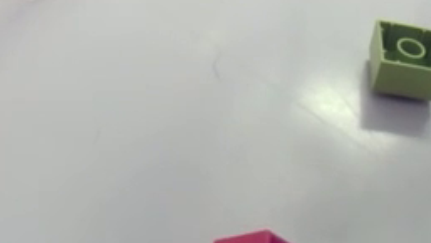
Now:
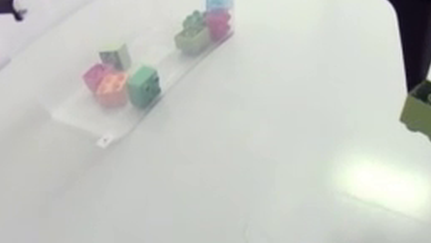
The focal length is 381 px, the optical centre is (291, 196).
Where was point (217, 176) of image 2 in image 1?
[176, 7]
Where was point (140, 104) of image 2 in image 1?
out of view
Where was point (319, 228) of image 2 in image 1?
[327, 61]
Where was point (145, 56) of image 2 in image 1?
out of view
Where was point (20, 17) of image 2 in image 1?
out of view
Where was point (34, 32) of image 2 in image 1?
out of view
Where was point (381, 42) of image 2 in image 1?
out of view
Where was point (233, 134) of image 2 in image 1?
out of view
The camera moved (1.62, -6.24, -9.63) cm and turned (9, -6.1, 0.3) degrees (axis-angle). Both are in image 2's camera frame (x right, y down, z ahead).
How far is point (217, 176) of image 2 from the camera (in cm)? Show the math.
Match in image 1: (176, 7)
Lens distortion: too large to triangulate
Depth by eye ≈ 31.7 cm
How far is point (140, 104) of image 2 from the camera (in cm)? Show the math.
Match in image 1: out of view, so can't triangulate
Depth by eye ≈ 36.4 cm
